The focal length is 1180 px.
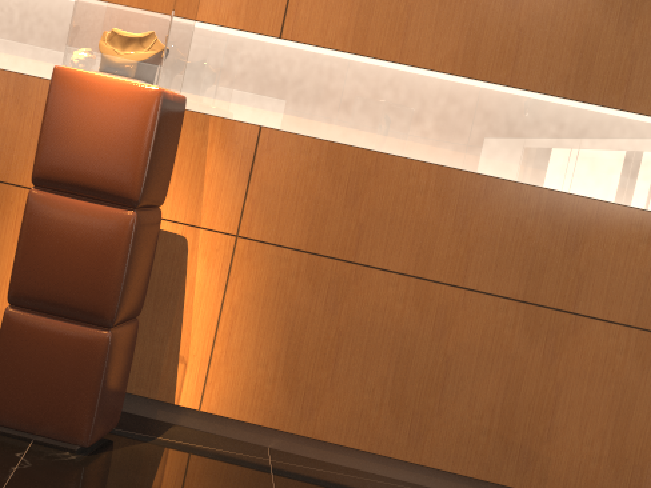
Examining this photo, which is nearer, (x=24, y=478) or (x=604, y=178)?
(x=24, y=478)

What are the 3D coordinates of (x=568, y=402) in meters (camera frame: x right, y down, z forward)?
(1.08, 0.70, 5.31)

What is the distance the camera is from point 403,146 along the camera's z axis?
532cm

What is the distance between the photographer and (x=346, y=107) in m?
5.34

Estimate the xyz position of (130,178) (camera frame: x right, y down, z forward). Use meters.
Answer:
(-0.77, -0.26, 4.62)

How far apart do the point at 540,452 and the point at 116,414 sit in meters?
1.89

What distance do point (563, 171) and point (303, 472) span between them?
1758mm

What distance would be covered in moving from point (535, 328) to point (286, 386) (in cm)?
116

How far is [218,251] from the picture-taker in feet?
17.8

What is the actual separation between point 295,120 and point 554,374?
1.63 m

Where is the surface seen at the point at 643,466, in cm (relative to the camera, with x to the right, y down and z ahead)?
(141, 99, 529)

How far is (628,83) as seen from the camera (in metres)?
5.21

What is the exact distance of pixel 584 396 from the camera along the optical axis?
530cm

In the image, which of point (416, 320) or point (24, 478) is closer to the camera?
point (24, 478)

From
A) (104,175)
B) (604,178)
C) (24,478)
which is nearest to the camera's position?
(24,478)

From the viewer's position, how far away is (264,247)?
5399 mm

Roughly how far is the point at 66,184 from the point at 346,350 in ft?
4.99

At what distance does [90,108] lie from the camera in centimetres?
461

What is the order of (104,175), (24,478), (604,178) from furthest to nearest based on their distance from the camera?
1. (604,178)
2. (104,175)
3. (24,478)

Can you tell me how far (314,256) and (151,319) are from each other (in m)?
0.81

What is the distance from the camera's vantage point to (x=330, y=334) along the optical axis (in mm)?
5390

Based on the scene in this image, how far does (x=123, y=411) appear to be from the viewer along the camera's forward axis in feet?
18.2
